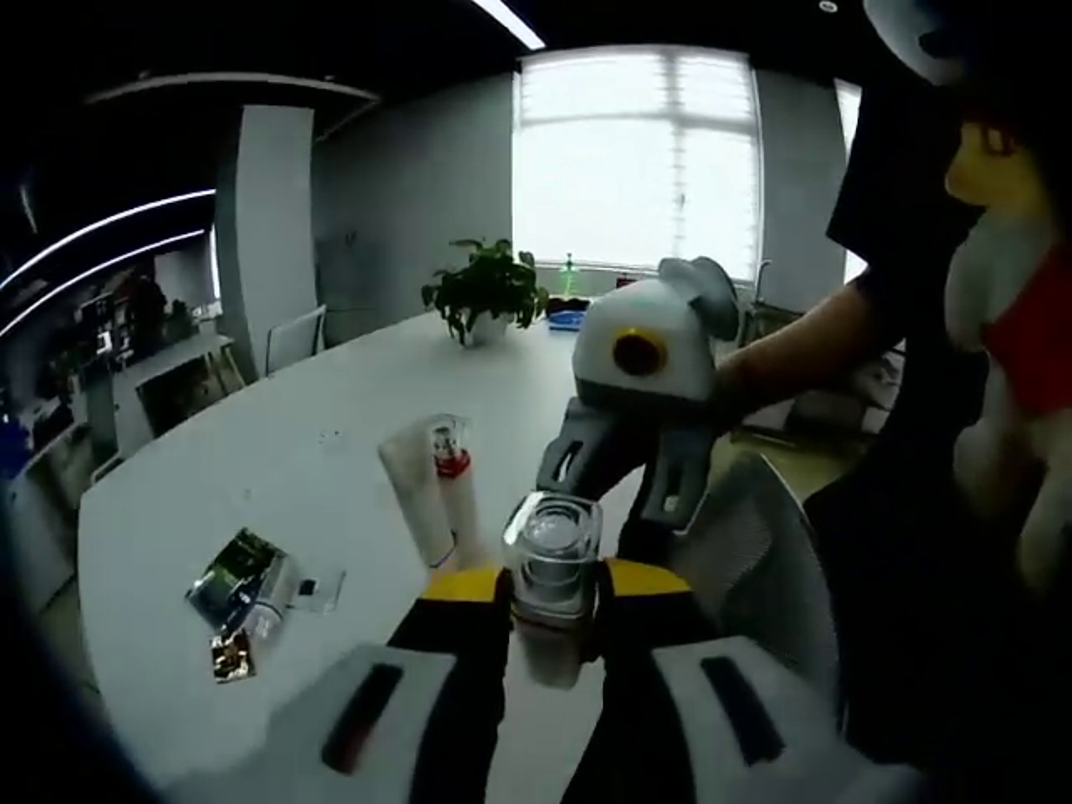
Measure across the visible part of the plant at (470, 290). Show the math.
Actual size: about 36.1 cm
Opposite edges: (426, 304), (535, 270)
Apparent size = sqrt((535 - 426)^2 + (304 - 270)^2) = 114 px
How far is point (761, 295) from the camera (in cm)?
194.3
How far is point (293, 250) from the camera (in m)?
2.186
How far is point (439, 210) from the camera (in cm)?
252.7
